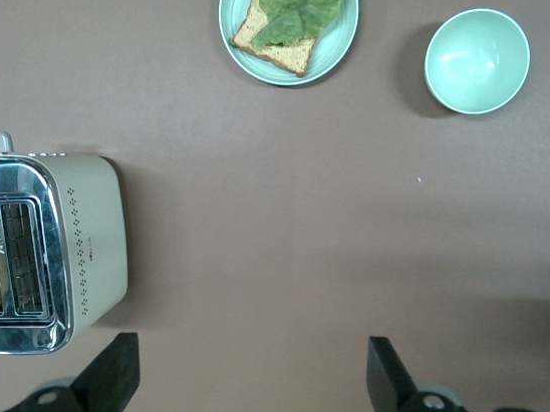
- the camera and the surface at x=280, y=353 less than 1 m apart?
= yep
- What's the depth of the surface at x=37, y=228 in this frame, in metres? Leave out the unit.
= 0.466
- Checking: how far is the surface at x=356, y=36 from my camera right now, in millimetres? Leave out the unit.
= 571
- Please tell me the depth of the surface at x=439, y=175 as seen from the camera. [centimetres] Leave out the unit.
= 58.7
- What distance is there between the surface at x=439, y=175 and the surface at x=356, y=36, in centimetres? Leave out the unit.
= 24.1
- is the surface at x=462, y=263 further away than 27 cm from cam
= yep
